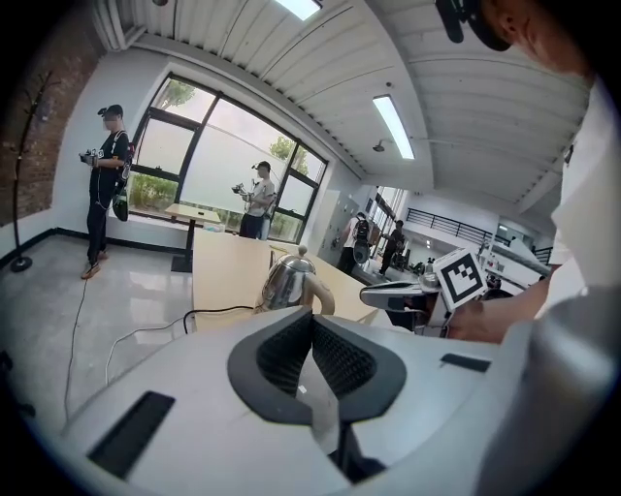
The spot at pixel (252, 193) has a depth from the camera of 6.3 ft.
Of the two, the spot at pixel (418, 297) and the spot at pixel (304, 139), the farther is the spot at pixel (304, 139).
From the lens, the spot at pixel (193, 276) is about 1.4 ft away.
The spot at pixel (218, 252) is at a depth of 2.2 ft.
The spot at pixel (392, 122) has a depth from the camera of 4.1 ft.
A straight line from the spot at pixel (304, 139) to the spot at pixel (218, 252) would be 9.4 ft long.
